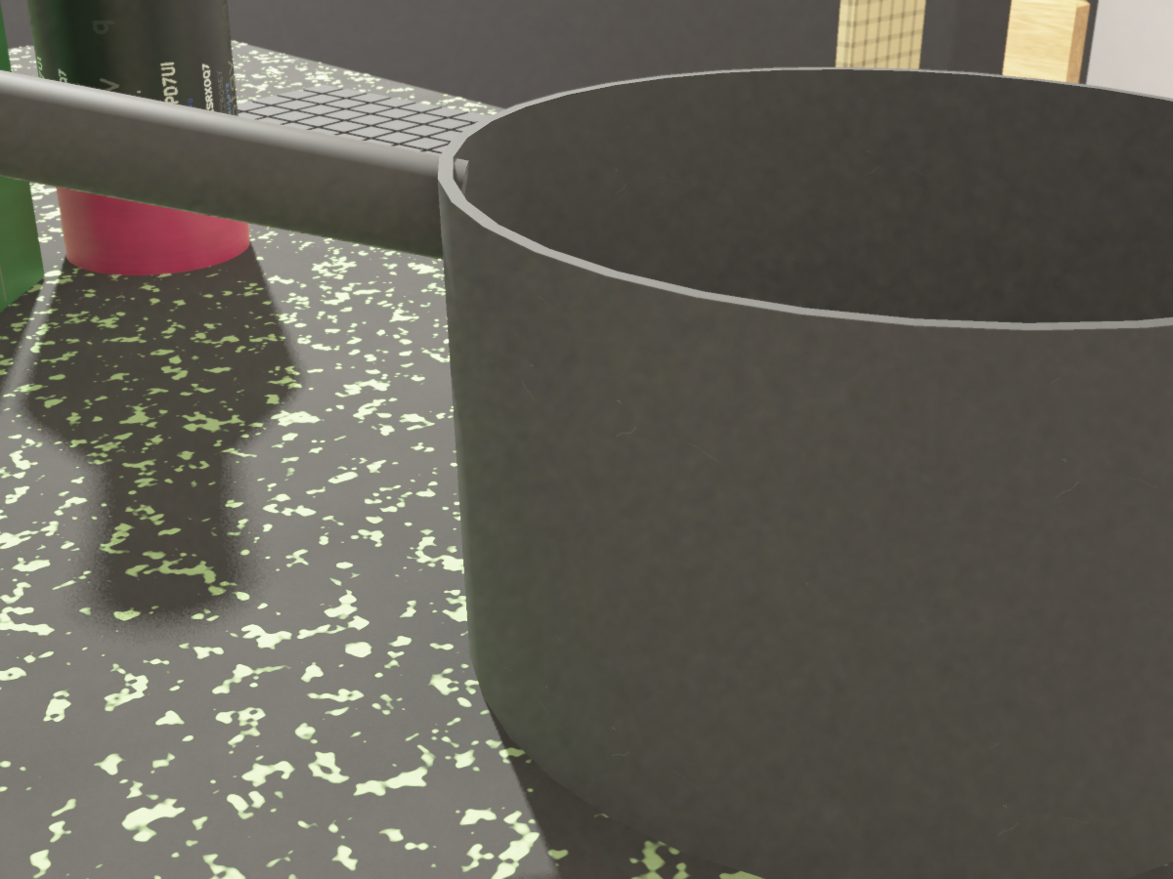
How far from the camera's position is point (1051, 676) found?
0.821 feet

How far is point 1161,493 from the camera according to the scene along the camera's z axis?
9.34 inches

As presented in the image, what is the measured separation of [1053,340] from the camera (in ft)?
0.73

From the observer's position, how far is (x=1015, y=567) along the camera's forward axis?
240 millimetres

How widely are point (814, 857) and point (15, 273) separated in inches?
16.34

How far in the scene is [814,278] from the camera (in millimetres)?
422

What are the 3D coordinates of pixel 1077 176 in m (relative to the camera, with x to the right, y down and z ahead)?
(0.130, -0.070, 0.388)

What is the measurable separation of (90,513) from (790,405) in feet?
0.81

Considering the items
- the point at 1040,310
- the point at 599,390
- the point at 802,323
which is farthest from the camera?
the point at 1040,310

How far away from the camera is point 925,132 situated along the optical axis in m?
0.40

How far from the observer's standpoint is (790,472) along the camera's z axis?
239 millimetres

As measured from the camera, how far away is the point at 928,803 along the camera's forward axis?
262 mm

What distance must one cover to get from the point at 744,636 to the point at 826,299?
0.19 m

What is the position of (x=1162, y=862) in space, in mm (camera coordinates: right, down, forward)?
(111, 81, 281)

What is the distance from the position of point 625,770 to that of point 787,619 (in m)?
0.06

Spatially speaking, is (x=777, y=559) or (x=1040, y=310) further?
(x=1040, y=310)

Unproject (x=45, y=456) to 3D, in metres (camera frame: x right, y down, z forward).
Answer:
(-0.163, 0.005, 0.441)

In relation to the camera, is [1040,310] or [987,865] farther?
[1040,310]

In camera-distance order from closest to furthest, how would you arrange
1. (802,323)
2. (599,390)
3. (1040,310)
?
1. (802,323)
2. (599,390)
3. (1040,310)

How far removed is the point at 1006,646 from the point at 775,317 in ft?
0.23

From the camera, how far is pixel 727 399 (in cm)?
23.8
